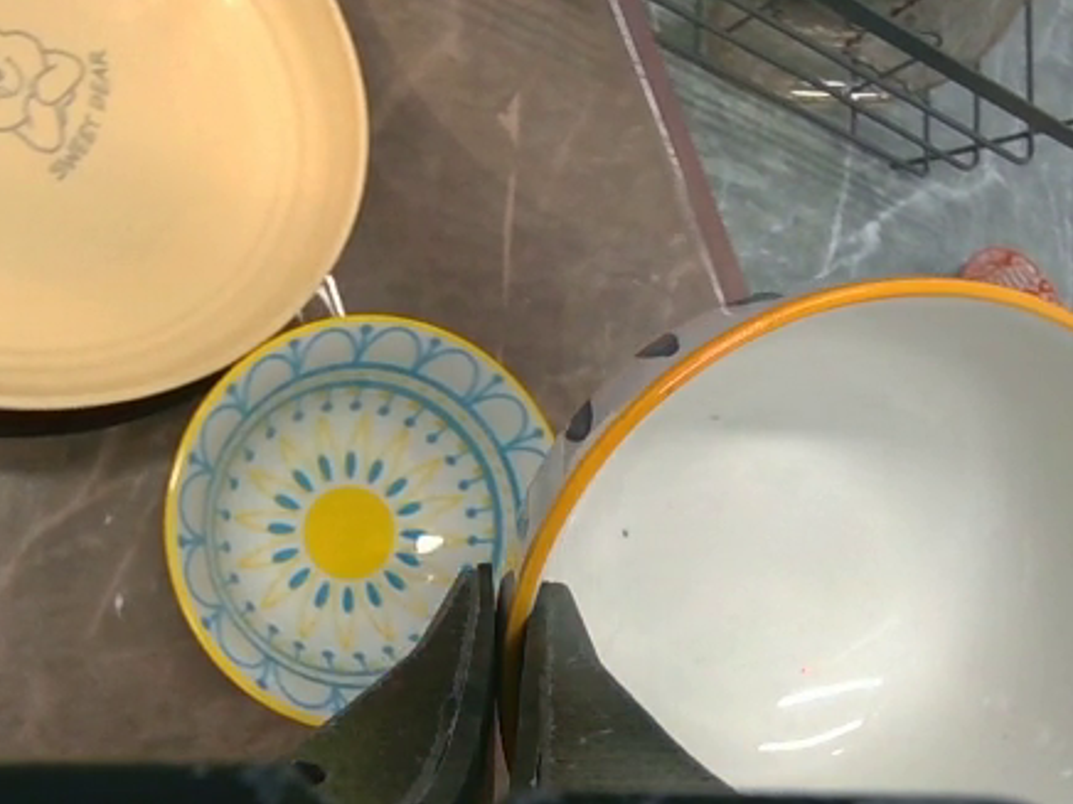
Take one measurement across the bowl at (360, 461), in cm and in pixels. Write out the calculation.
True size ≈ 11.8 cm
Edges: (191, 625), (489, 360)
Apparent size = √((489 − 191)² + (625 − 360)²) = 399 px
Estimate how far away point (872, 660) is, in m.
0.186
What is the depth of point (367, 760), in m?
0.079
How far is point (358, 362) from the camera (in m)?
0.297
